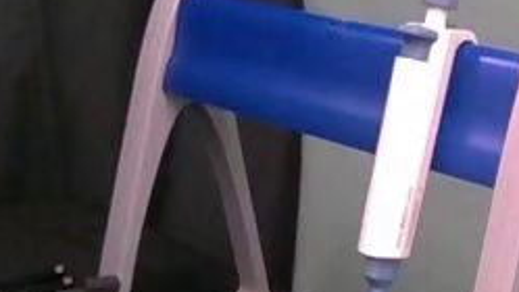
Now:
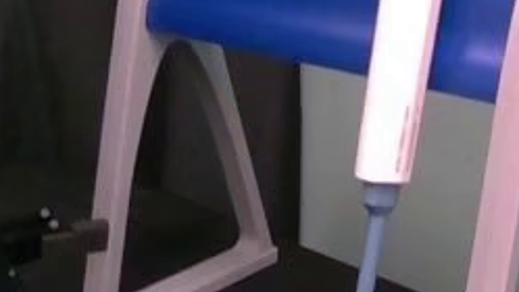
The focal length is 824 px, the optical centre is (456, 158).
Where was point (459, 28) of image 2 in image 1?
[462, 114]
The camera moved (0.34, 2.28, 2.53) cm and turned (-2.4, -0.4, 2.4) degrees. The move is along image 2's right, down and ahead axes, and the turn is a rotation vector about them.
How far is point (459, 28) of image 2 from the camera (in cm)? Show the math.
In image 1: (462, 114)
Lens distortion: small
Without the rotation = (462, 114) rotated by (2.4, 0.4, -2.4) degrees = (465, 79)
Parallax in y = 79 - 28 = 51 px
Pixels from centre = 79 - 158 = -79 px
Depth = (focal length × move down - pixels from centre × move ahead) / parallax = (824 × 2.28 - (-79) × 2.53) / 51 = (1878.72 - (-199.87)) / 51 = 2078.59 / 51 = 40.8 cm
